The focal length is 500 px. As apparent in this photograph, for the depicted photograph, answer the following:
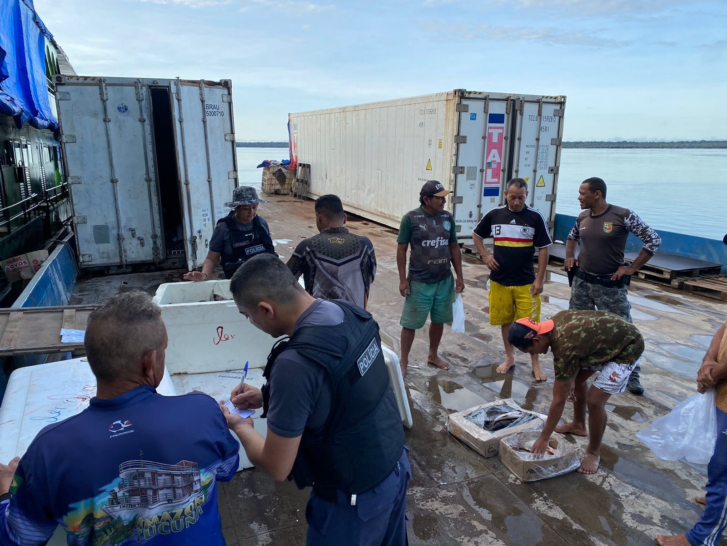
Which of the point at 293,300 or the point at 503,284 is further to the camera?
the point at 503,284

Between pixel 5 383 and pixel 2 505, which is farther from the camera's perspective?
pixel 5 383

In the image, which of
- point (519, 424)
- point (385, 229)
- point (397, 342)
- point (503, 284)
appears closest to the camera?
point (519, 424)

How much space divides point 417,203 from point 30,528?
9884 mm

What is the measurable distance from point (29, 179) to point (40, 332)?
864 centimetres

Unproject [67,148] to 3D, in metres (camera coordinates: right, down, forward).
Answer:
(-4.06, -1.71, 6.85)

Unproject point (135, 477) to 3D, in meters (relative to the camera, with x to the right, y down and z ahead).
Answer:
(-0.60, 0.54, 1.32)

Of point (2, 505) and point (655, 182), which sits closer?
point (2, 505)

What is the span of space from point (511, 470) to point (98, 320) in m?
2.94

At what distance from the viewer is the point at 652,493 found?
3.22m

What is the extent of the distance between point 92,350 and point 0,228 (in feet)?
25.1

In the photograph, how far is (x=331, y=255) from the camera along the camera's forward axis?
3646 mm

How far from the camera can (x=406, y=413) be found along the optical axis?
12.6ft

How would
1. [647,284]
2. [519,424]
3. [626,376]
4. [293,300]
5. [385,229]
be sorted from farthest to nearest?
[385,229] → [647,284] → [519,424] → [626,376] → [293,300]

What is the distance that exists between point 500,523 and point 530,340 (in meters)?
1.10

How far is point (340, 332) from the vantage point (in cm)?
163

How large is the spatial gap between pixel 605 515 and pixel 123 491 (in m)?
2.82

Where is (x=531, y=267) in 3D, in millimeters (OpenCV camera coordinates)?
(1624, -51, 4836)

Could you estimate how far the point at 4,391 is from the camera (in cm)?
331

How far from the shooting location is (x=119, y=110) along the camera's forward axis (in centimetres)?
699

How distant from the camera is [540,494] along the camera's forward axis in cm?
320

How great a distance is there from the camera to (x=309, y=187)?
18.2 meters

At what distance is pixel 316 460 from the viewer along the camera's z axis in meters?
1.73
